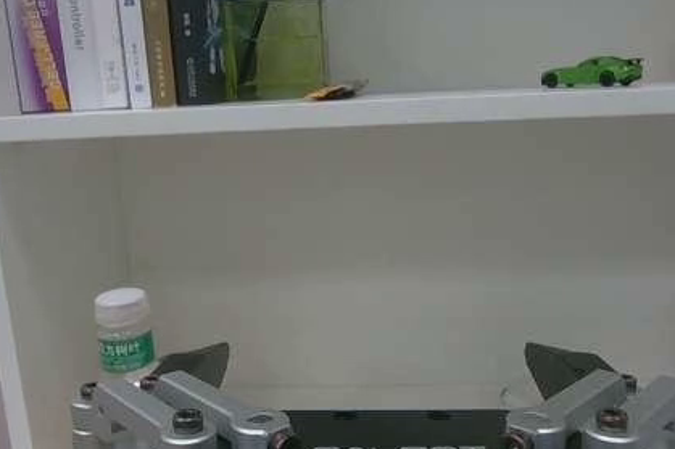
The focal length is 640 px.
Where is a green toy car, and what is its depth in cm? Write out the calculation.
Location: (593, 71)
Edge pixels: (541, 75), (643, 69)
Size in the image = sqrt((643 - 541)^2 + (75 - 69)^2) = 102 px
Real size: about 8.1 cm
Depth = focal length * real size / size in the image = 640 * 8.1 / 102 = 50.8 cm
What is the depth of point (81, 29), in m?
0.510
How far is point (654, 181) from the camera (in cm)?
69.4
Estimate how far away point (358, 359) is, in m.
0.754
